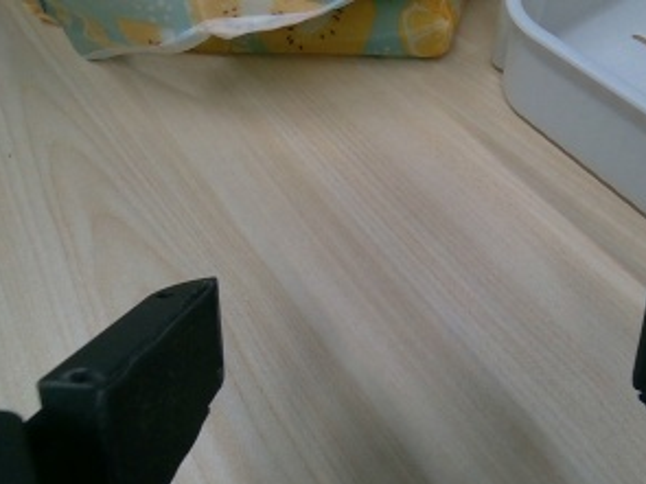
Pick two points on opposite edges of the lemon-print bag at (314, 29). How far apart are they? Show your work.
Actual size: about 14.9 cm
Endpoints: (64, 29), (454, 29)
Apparent size = 454 - 64 = 390 px
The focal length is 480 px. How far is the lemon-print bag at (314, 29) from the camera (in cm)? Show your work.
Depth = focal length * actual size / apparent size = 480 * 14.9 / 390 = 18.3 cm
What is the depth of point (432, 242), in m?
0.15
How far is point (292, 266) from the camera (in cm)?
15.3
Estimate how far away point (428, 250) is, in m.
0.15
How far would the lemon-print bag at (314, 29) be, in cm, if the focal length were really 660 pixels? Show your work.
Depth = focal length * actual size / apparent size = 660 * 14.9 / 390 = 25.2 cm
